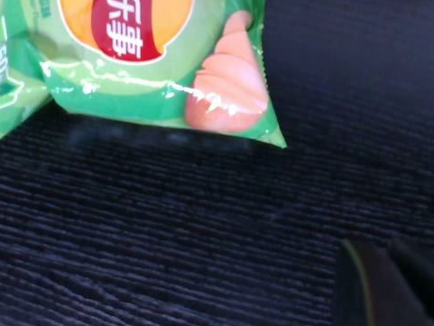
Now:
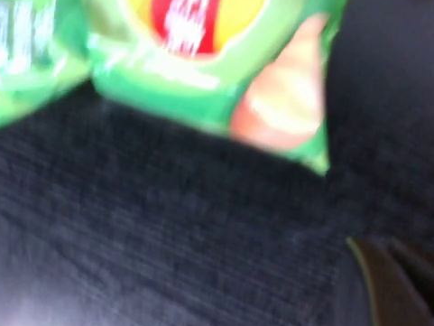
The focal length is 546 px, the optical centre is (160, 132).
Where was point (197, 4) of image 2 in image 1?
[132, 18]
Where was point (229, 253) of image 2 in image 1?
[213, 247]
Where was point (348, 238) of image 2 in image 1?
[319, 210]
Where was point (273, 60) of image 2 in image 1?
[211, 54]
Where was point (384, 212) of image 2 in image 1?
[347, 180]
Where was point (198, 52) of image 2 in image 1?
[142, 56]
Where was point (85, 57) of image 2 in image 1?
[41, 79]
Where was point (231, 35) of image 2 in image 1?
[168, 38]
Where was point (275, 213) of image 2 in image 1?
[248, 201]
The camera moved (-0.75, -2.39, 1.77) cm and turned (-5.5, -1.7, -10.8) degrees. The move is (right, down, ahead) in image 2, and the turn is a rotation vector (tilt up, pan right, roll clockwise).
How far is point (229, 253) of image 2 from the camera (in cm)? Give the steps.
In image 1: (213, 247)
Lens distortion: small
Without the rotation = (213, 247) rotated by (5.5, 1.7, 10.8) degrees = (211, 203)
Parallax in y = 203 − 253 = -50 px
Pixels from centre = 203 − 132 = 71 px
Depth = (focal length × move down − pixels from centre × move ahead) ÷ parallax = (546 × (-2.39) − 71 × 1.77) ÷ (-50) = (-1304.94 − 125.67) ÷ (-50) = -1430.61 ÷ (-50) = 28.6 cm
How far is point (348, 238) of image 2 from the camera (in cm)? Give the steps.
In image 1: (319, 210)
Lens distortion: small
Without the rotation = (319, 210) rotated by (5.5, 1.7, 10.8) degrees = (322, 188)
Parallax in y = 188 − 238 = -50 px
Pixels from centre = 188 − 132 = 56 px
Depth = (focal length × move down − pixels from centre × move ahead) ÷ parallax = (546 × (-2.39) − 56 × 1.77) ÷ (-50) = (-1304.94 − 99.12) ÷ (-50) = -1404.06 ÷ (-50) = 28.1 cm
